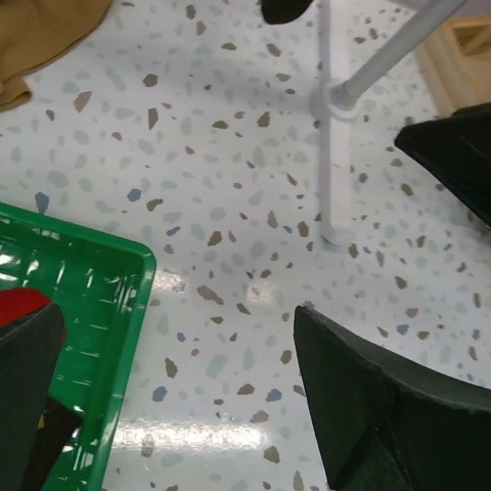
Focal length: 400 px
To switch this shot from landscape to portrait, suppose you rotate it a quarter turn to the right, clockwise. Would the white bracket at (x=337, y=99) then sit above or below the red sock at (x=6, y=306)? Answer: below
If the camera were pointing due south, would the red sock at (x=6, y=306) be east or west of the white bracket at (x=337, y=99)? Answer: east
